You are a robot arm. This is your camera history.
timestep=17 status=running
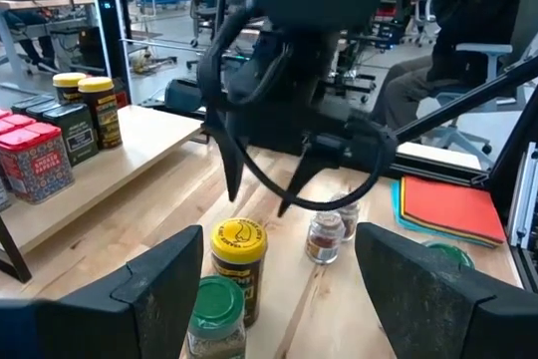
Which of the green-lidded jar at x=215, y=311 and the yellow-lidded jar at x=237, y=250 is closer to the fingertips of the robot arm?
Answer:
green-lidded jar
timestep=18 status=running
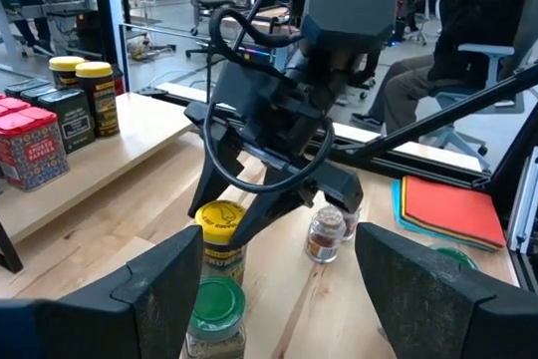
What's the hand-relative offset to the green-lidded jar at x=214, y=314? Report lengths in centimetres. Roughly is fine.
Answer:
left 3, down 10, forward 7
